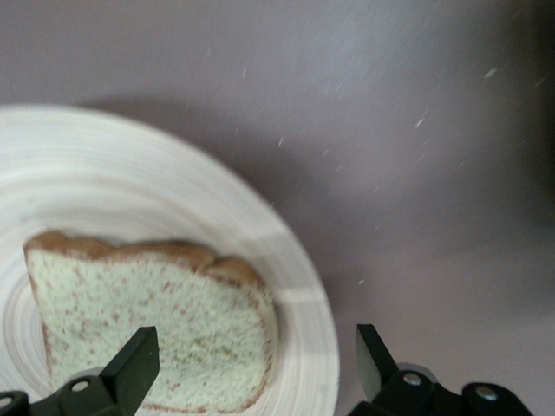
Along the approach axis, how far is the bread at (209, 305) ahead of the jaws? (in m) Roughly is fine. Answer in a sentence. The forward distance from the fingertips along the gripper's pointing direction to the bread at (209, 305) is 0.02 meters.
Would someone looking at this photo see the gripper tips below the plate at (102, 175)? Yes.
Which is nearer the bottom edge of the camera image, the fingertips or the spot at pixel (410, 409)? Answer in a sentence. The spot at pixel (410, 409) is nearer the bottom of the camera image than the fingertips.
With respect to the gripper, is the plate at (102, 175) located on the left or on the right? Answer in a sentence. For alignment with the plate at (102, 175), the direction of travel is left.
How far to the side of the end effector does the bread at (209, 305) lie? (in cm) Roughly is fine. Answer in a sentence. To line the gripper up with the bread at (209, 305), it needs to move 3 centimeters left.
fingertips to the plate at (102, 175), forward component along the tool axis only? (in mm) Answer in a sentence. Projected onto the approach axis, the distance from the fingertips to the plate at (102, 175) comes to 20 millimeters.
